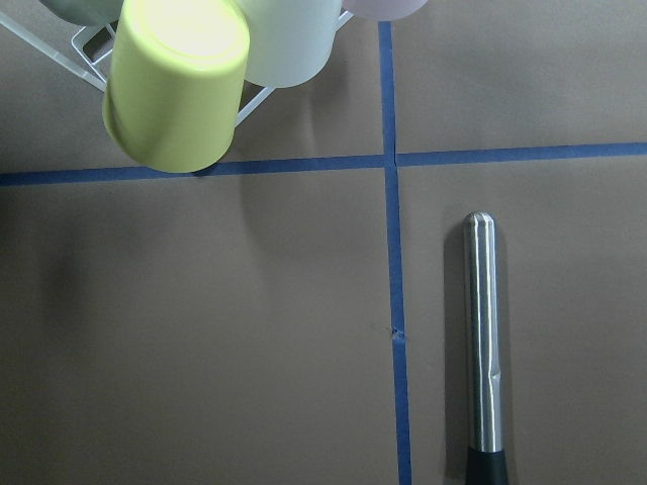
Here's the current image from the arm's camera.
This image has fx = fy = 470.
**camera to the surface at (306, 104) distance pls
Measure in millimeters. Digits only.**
360

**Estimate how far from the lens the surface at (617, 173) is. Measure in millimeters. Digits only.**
356

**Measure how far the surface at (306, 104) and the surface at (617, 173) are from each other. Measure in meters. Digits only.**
0.241

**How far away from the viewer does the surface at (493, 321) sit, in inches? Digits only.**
13.4

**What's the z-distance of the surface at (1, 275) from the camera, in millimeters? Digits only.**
364

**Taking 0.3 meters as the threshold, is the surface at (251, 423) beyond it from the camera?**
yes

